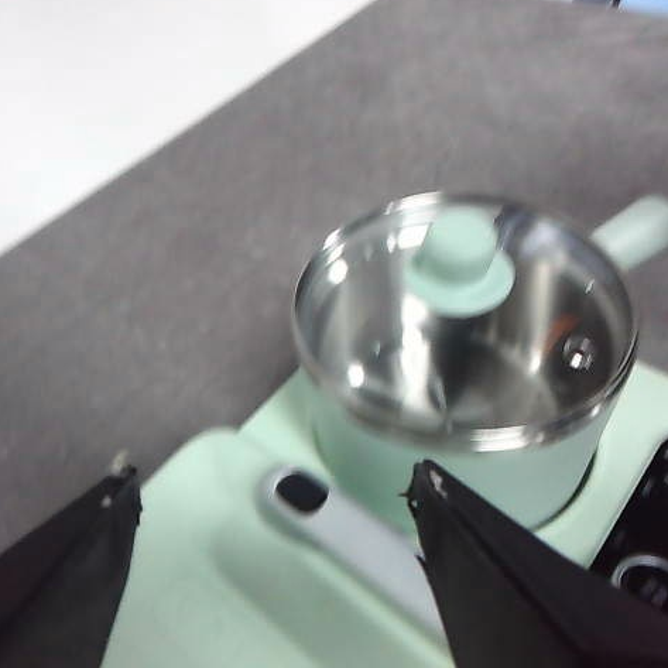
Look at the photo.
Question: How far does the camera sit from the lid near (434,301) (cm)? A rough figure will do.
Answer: 29 cm

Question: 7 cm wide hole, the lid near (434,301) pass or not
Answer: No

